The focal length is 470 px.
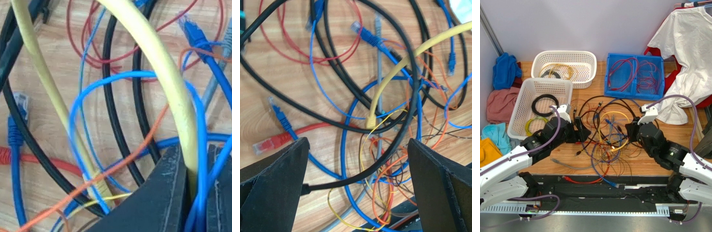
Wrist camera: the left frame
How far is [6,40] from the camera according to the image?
419 millimetres

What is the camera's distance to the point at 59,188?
0.368m

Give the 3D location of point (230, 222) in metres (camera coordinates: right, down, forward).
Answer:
(0.021, 0.019, 0.083)

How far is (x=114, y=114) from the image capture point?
35.6 centimetres

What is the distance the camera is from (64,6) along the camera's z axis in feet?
1.362

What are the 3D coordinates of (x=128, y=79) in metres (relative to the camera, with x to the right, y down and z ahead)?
(0.011, -0.028, 0.368)

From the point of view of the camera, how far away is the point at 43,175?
1.238ft

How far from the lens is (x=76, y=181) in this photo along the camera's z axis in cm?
36.3

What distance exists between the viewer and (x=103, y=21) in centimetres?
39.3

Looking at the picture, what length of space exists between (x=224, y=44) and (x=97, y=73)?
111 mm

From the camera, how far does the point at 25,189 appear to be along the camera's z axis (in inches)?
15.00

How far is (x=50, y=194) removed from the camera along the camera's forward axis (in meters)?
0.370

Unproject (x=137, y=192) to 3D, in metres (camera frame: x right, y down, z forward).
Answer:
(0.005, 0.016, 0.103)
